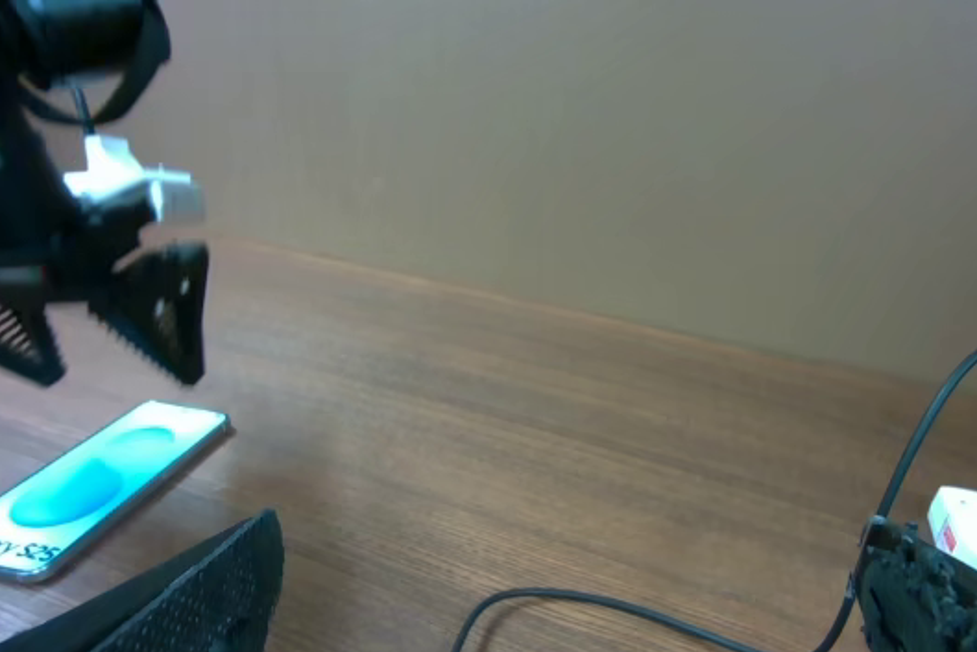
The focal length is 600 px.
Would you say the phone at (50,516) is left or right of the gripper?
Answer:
left
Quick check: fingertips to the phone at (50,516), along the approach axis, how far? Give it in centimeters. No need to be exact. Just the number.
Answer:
18
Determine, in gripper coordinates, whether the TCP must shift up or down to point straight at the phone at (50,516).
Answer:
down
